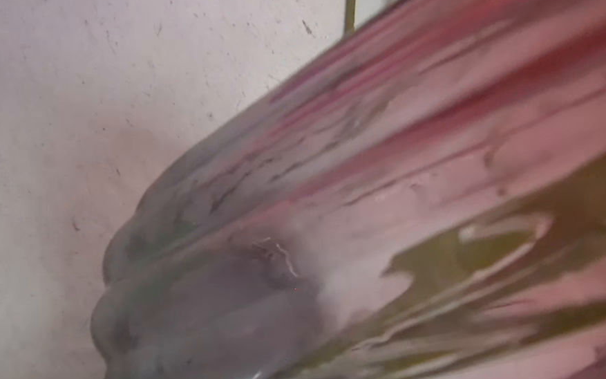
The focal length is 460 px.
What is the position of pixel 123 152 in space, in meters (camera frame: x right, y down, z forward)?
(-0.063, -0.011, 0.164)

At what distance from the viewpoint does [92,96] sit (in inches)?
6.53

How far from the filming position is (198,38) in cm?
20.2

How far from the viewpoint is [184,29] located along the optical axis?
0.655 feet

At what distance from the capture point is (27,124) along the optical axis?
0.150m

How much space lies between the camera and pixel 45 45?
6.42 inches

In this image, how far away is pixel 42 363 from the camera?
0.125 metres

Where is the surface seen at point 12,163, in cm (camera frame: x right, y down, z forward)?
(-9.0, -0.7, 14.2)

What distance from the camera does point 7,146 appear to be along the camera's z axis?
0.143 metres

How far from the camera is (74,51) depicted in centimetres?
16.8

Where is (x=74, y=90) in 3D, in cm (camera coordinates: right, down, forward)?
(-7.9, -3.1, 16.3)

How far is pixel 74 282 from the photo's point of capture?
0.139 meters
